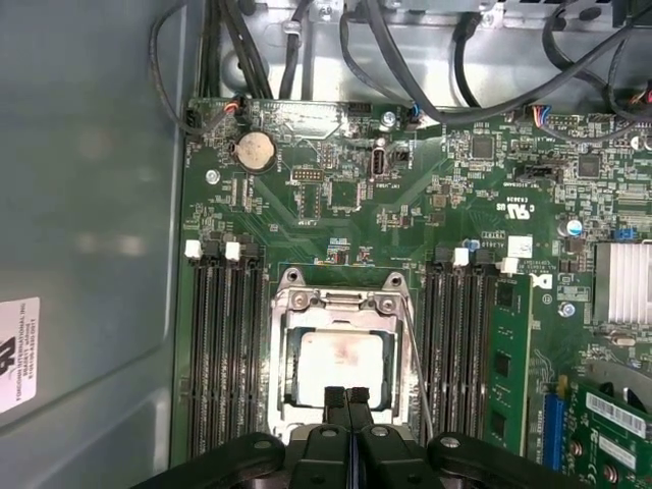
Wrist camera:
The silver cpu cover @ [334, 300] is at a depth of 21 cm.
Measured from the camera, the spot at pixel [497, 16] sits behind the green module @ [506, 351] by 4 cm.
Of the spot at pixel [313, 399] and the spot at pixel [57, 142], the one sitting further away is the spot at pixel [313, 399].
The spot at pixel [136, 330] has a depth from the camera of 18 cm.
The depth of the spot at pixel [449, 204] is 22 cm.
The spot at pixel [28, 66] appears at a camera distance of 11 cm.
